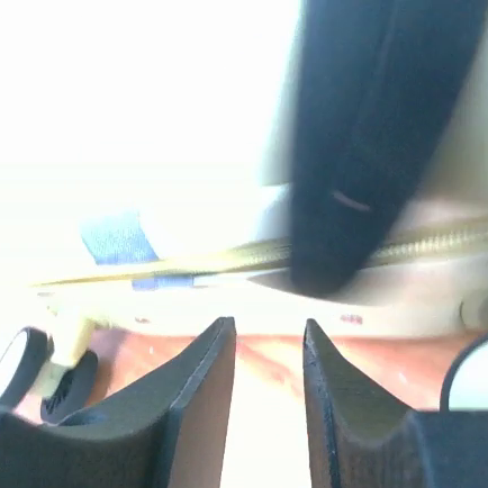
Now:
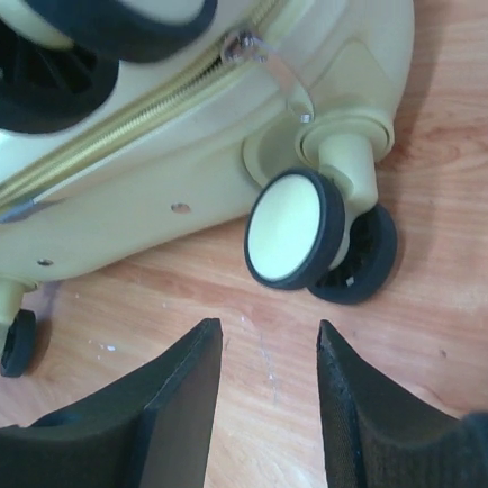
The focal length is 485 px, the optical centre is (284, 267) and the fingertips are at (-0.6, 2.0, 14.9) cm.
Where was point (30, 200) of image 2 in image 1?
[190, 278]
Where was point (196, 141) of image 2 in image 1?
[437, 280]
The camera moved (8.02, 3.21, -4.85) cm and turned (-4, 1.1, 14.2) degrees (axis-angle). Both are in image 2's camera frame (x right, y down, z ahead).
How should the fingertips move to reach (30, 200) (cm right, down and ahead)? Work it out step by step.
In image 1: (190, 278)
Lens distortion: small
Without the rotation = (190, 278) rotated by (4, -1.1, -14.2) degrees = (182, 268)
Shift in x = 182 - 30 = 152 px
Pixels from centre = 182 - 284 = -102 px
Depth = (focal length × move right - pixels from centre × move ahead) / shift = (485 × 8.02 - (-102) × (-4.85)) / 152 = (3889.7 - 494.7) / 152 = 3395 / 152 = 22.3 cm
Right of the camera = (x - centre x) × depth / focal length = (30 - 284) × 22.3 / 485 = -11.7 cm
Down from the camera = (y - centre y) × depth / focal length = (200 - 267) × 22.3 / 485 = -3.1 cm
From the fingertips = (right, down, depth) - fingertips = (-11.7, -3.1, 22.3) - (-0.6, 2.0, 14.9) = (-11.1, -5.1, 7.4) cm
Between the fingers? no
